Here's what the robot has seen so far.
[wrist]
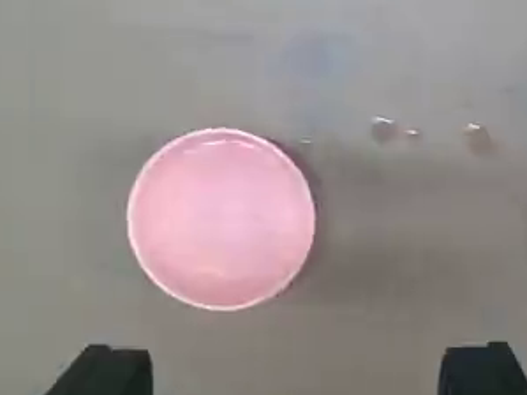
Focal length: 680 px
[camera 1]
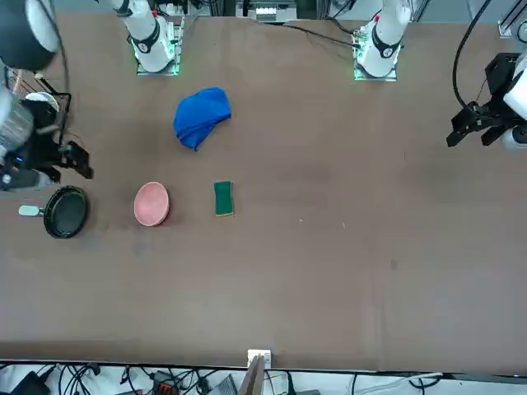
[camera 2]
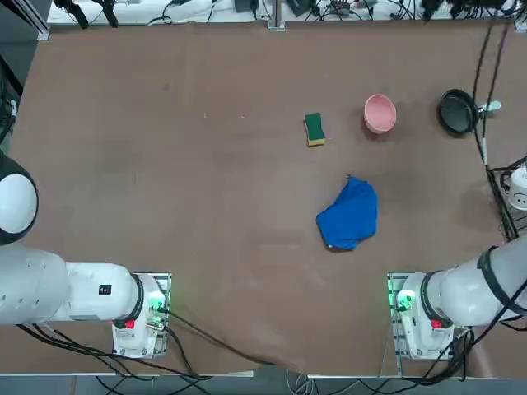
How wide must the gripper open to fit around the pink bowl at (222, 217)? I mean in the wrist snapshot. Approximately 14.0 centimetres.
